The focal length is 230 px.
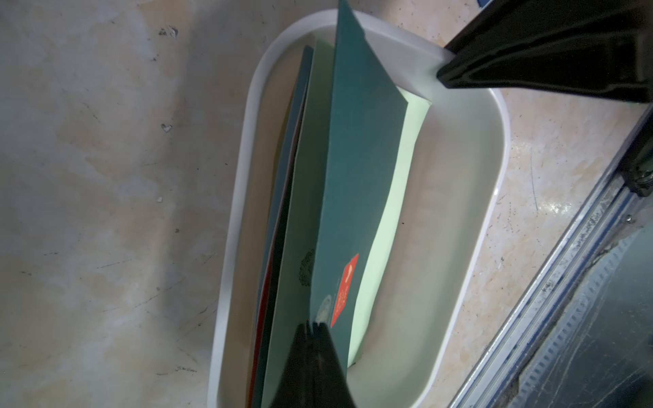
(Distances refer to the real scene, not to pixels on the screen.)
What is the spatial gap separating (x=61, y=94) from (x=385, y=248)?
0.812 ft

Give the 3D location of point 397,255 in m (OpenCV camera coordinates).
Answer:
(0.074, 0.044, 0.208)

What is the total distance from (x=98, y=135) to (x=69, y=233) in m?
0.064

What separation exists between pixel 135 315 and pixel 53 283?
2.11 inches

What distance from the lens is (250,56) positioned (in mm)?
159

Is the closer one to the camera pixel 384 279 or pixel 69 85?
pixel 69 85

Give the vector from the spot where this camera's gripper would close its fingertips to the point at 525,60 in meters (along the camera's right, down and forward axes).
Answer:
(0.075, -0.099, -0.014)

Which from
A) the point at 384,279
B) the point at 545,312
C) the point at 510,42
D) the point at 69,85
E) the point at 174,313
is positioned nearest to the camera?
the point at 510,42

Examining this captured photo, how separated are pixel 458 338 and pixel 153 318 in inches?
12.51

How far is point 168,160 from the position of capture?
0.158 m

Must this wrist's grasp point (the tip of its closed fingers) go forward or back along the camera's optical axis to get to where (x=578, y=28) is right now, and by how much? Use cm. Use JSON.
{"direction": "back", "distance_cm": 2.9}

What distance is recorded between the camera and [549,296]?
30.4 cm

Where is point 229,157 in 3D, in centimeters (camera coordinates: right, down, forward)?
(-6.4, -3.2, 16.8)

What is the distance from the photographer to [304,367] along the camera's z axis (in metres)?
0.071

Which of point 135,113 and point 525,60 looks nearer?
point 525,60

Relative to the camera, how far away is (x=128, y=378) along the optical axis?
179 millimetres

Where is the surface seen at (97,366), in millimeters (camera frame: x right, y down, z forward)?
(-165, 114, 171)

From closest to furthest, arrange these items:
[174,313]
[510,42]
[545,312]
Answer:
[510,42] < [174,313] < [545,312]

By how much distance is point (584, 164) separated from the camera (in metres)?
0.273

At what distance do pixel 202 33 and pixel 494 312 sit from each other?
0.397 meters

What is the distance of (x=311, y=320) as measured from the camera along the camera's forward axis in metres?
0.082

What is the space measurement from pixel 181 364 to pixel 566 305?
1.566ft

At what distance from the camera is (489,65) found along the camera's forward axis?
89mm

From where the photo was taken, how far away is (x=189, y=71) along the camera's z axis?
151 mm

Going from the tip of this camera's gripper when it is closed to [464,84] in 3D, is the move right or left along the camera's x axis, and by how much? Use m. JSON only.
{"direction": "right", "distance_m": 0.067}

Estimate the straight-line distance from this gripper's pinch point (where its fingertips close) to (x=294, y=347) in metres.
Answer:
0.017

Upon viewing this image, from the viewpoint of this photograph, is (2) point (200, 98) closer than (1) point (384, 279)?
Yes
